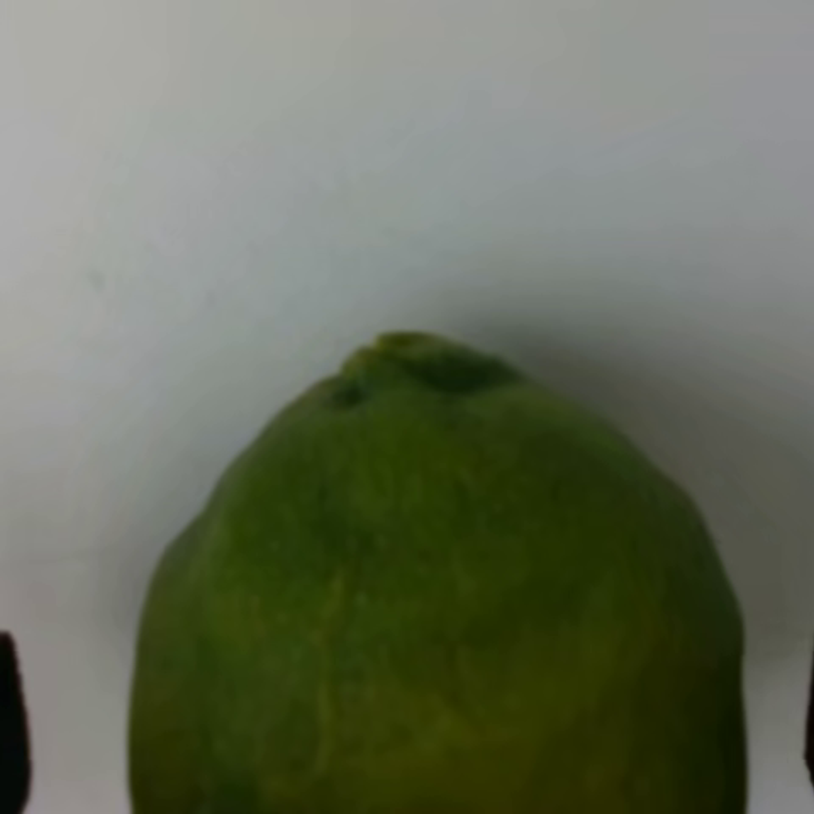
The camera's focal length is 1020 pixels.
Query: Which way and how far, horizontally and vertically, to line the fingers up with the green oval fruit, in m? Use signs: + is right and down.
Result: 0.00, -0.03
